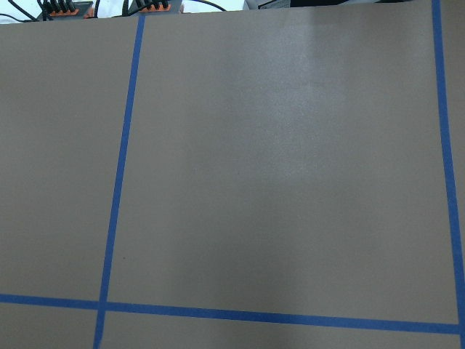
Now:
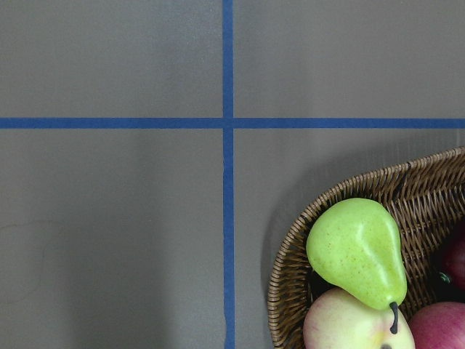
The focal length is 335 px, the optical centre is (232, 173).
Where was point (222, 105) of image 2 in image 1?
[456, 313]
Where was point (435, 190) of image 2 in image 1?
out of view
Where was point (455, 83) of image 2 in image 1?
out of view
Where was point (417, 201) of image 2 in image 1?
out of view
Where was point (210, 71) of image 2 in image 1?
[442, 280]
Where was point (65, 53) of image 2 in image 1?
[316, 260]
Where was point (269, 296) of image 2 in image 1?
out of view
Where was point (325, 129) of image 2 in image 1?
out of view
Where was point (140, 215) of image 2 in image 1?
out of view
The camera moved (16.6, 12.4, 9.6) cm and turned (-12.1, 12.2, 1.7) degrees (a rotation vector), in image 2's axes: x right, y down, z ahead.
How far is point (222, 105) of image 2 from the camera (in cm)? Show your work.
In image 1: (456, 313)
Lens distortion: small
With the camera's turn undone = (456, 313) rotated by (12.1, -12.2, -1.7) degrees = (358, 221)
Parallax in x = 358 - 222 = 136 px
Pixels from centre = 358 - 232 = 126 px
Depth = (focal length * move right - pixels from centre * move ahead) / parallax = (335 * 16.6 - 126 * 9.6) / 136 = (5561 - 1209.6) / 136 = 4351.4 / 136 = 32.0 cm
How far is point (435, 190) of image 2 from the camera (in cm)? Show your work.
In image 1: out of view, so can't triangulate
Depth by eye: about 32.2 cm
